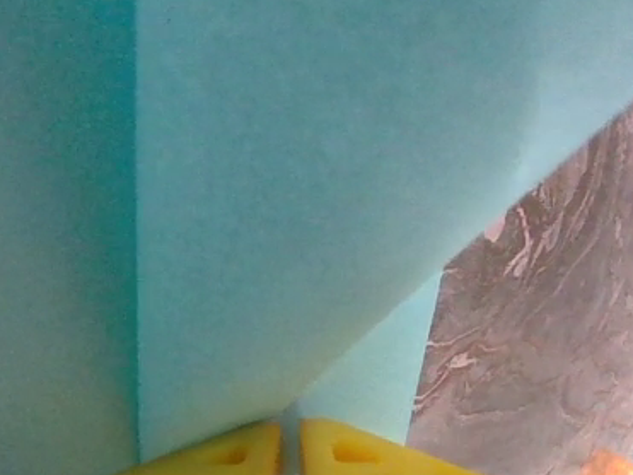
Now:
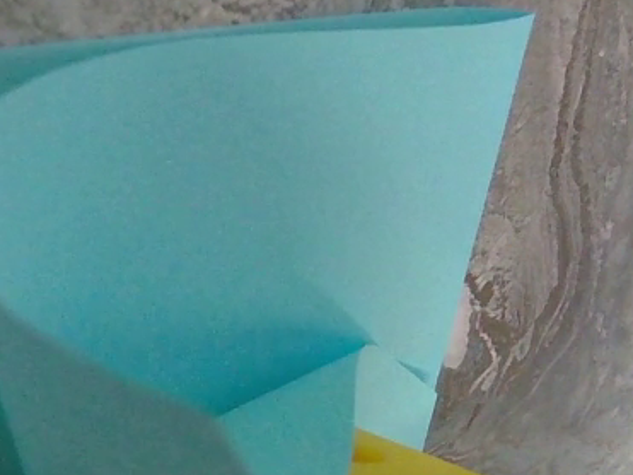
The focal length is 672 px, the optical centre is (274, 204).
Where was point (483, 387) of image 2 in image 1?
[516, 272]
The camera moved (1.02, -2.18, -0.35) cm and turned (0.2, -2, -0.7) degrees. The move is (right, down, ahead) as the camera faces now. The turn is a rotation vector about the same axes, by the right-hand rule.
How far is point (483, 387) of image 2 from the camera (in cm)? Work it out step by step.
Same point in image 1: (516, 272)
Lens distortion: small
Without the rotation = (516, 272) rotated by (-0.2, 2, 0.7) degrees = (542, 278)
Disparity in y = 278 - 387 = -109 px
Pixels from centre = 278 - 204 = 74 px
Depth = (focal length * move down - pixels from centre * move ahead) / disparity = (672 * (-2.18) - 74 * (-0.35)) / (-109) = (-1464.96 - (-25.9)) / (-109) = -1439.06 / (-109) = 13.2 cm
